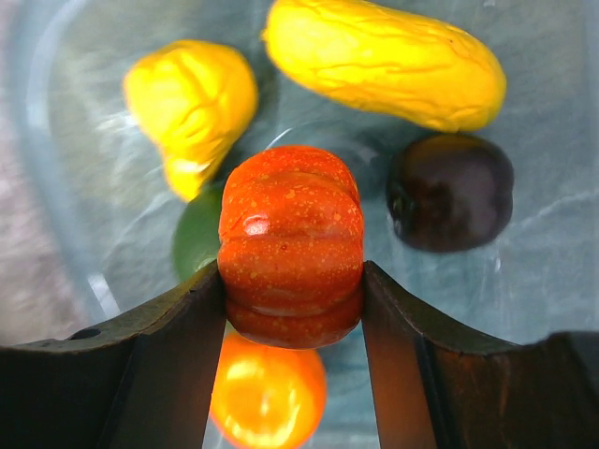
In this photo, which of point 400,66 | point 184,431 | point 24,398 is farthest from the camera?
point 400,66

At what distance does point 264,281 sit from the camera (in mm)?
116

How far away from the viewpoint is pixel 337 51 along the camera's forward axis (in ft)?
0.546

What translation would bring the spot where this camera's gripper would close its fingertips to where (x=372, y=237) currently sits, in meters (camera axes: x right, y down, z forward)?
(0.049, -0.009, 0.093)

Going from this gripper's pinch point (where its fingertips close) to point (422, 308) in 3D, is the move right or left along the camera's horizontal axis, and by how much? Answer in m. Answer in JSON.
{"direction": "right", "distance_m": 0.035}

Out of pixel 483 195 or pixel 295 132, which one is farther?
pixel 295 132

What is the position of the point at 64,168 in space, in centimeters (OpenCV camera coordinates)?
(-16.7, -3.7, 25.1)

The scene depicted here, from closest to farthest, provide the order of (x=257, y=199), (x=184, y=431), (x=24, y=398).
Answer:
(x=24, y=398) → (x=184, y=431) → (x=257, y=199)

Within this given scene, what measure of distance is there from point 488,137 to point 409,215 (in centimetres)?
7.6

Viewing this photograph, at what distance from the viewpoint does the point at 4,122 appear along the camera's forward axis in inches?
9.62

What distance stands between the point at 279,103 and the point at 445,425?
196 millimetres

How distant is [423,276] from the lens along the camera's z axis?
0.809 feet

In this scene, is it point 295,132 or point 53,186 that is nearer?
point 295,132

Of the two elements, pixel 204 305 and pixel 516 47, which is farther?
pixel 516 47

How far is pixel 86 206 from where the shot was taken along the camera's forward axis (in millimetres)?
258

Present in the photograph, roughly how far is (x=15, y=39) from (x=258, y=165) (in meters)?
0.208

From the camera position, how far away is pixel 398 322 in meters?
0.084

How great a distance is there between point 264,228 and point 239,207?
0.045ft

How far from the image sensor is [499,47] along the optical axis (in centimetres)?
19.8

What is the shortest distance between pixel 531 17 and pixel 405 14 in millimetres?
76

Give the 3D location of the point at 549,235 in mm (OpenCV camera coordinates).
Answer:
(152, 8, 228)

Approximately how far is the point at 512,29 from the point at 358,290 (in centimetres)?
16.9

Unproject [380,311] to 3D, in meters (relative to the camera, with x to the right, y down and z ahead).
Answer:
(0.020, 0.025, 0.102)

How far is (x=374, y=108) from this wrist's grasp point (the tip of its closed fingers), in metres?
0.094

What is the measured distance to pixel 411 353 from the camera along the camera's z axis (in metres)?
0.071

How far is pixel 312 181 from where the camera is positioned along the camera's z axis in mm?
125

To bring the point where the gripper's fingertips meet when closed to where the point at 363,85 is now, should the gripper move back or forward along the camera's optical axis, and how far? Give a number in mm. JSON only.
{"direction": "forward", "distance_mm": 24}
